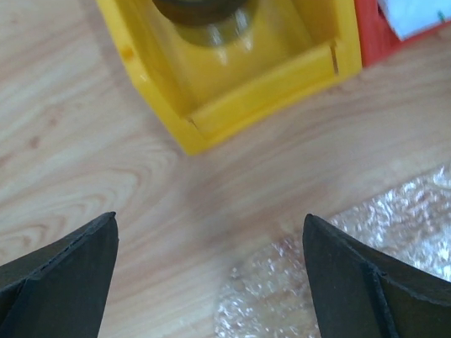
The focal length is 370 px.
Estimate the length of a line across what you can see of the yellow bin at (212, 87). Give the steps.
Real size: about 13.6 cm
Edges: (124, 63), (361, 63)
Size in the image = 361 - 124 = 237 px
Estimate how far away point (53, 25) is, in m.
0.28
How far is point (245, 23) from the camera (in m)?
0.25
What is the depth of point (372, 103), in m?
0.24
